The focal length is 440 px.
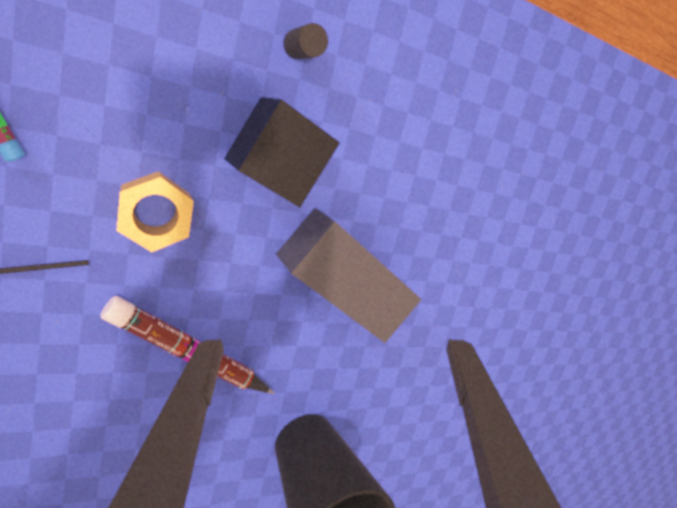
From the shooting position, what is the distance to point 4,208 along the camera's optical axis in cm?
23.4

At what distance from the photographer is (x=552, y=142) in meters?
0.379

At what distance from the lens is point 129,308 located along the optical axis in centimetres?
26.7

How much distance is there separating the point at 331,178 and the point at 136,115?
128mm

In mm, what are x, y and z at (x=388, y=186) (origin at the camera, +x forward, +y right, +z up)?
(327, 37, 51)

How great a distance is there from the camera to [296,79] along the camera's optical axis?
273 mm

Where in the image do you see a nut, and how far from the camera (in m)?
(149, 232), 0.254 m

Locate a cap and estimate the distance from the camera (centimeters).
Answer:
(306, 42), 23.9 centimeters

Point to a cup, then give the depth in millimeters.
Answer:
[323, 484], 297 millimeters

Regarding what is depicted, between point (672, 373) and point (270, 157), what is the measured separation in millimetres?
666

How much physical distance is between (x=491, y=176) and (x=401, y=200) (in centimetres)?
8.7

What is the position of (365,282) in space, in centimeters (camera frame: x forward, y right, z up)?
(30.2, 1.9, -1.9)

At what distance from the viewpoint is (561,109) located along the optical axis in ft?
1.212

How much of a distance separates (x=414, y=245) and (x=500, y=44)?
0.164m

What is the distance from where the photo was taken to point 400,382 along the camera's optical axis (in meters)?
0.402

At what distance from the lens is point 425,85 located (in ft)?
1.019

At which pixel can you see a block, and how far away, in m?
(282, 149), 0.239 m

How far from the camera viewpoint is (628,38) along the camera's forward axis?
1.555m

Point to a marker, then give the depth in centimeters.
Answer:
(176,342), 28.4 centimeters
